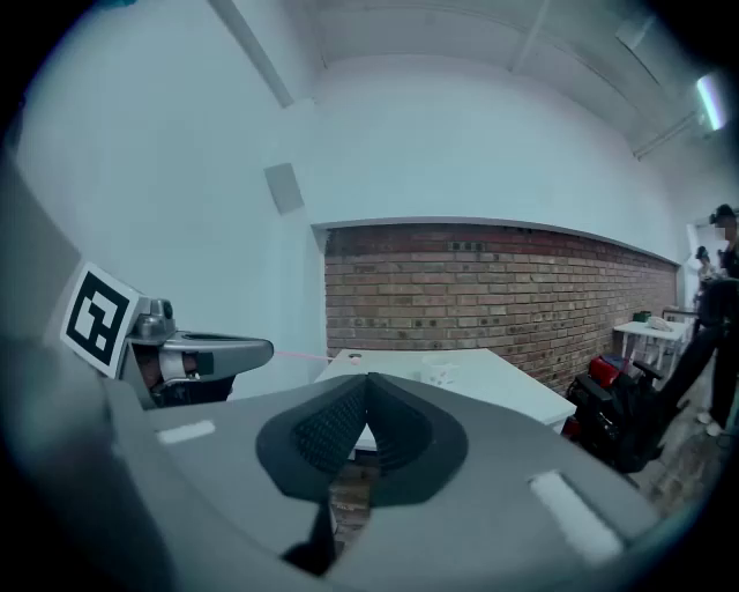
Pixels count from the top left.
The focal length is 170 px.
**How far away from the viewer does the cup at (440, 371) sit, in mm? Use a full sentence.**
The cup at (440, 371) is at a depth of 508 millimetres.

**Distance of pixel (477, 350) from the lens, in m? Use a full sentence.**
In this image, the depth of pixel (477, 350) is roughly 0.822 metres.

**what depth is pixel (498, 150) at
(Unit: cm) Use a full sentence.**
Seen from the camera, pixel (498, 150) lies at a depth of 69.1 centimetres.

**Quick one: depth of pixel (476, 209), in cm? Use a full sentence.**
The distance between the lens and pixel (476, 209) is 72.0 centimetres.

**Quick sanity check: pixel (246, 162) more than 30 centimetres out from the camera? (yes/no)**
yes

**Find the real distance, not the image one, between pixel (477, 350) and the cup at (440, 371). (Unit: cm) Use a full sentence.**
A straight line from pixel (477, 350) to the cup at (440, 371) would be 47.3 centimetres long.

